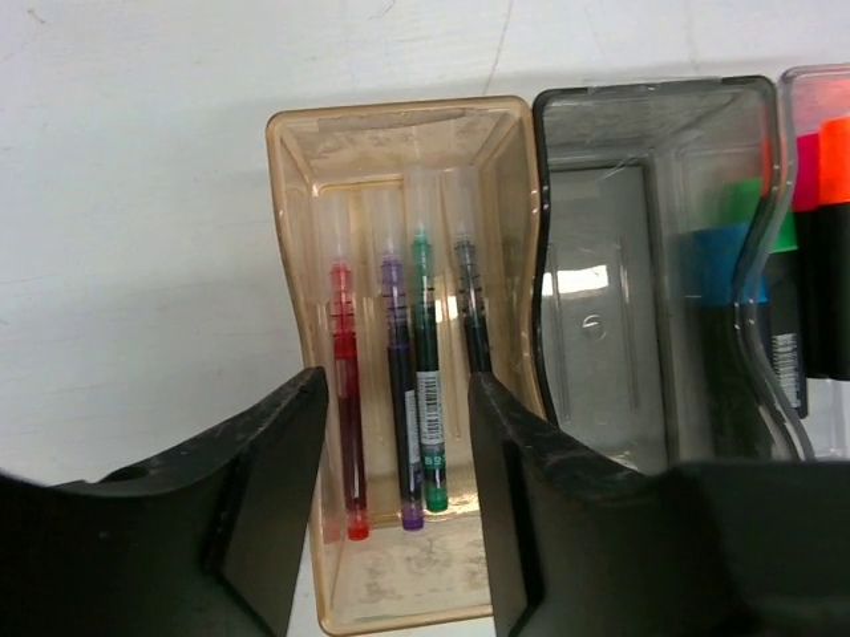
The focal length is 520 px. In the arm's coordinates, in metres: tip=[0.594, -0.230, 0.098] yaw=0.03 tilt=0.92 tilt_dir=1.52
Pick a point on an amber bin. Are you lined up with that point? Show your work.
Amber bin: at (393, 580)
Where the gripper would land, going straight down: (387, 369)
Error right in the image ≈ 0.001 m
Error up in the image ≈ -0.072 m
Image right, in the arm's axes = (cos(yaw), sin(yaw)) = (cos(0.03), sin(0.03)) = (1.000, 0.030)
Image up, in the arm's axes = (-sin(yaw), cos(yaw)) = (-0.030, 1.000)
Move = error right × image right + error up × image up = 0.001 × (1.000, 0.030) + (-0.072) × (-0.030, 1.000) = (0.003, -0.072) m
New position = tip + move = (0.594, -0.230) + (0.003, -0.072) = (0.597, -0.302) m
Length of the move = √(0.003² + (-0.072)²) = 0.072 m
Lined up (within 0.02 m)? 0.072 ≥ 0.02, so no
